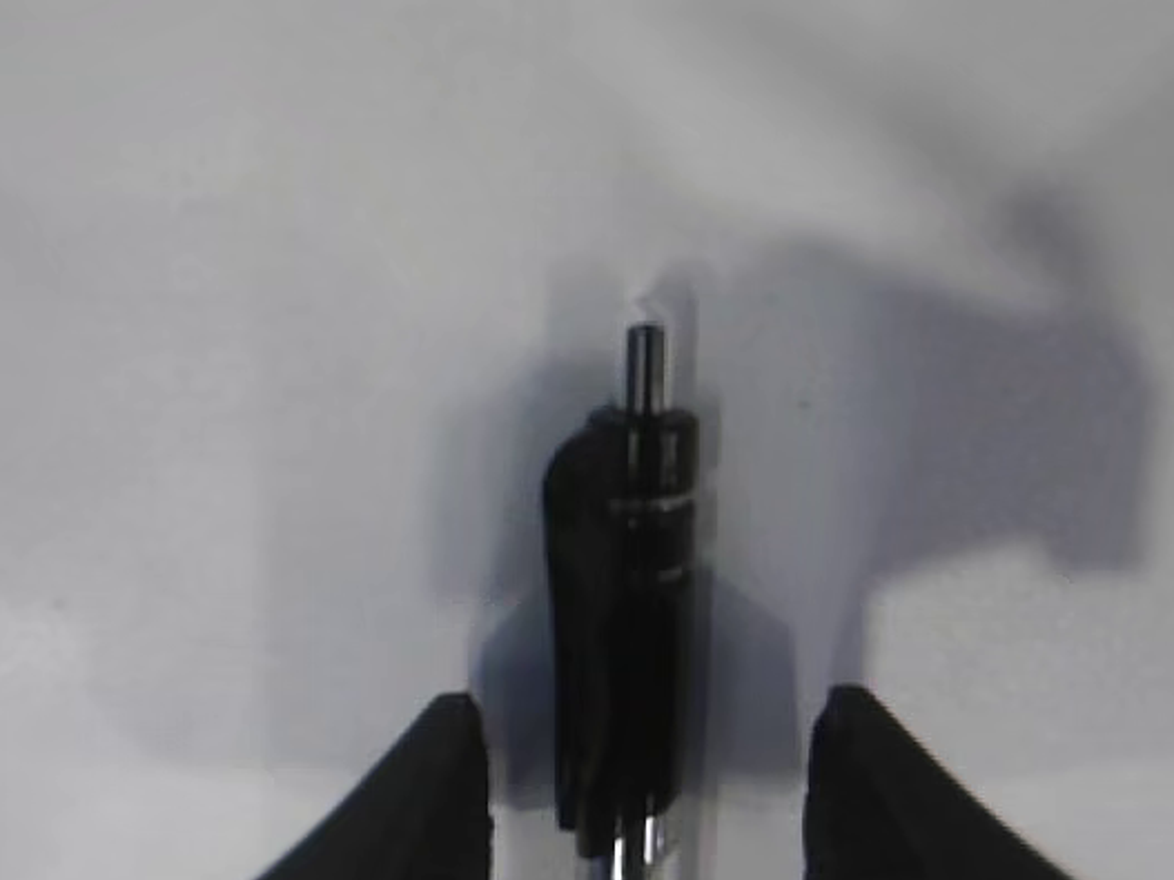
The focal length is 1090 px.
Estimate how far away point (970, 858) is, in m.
0.08
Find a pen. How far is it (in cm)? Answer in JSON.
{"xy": [618, 489], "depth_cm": 10.9}
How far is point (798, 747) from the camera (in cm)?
12.6
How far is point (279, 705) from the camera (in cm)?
12.5
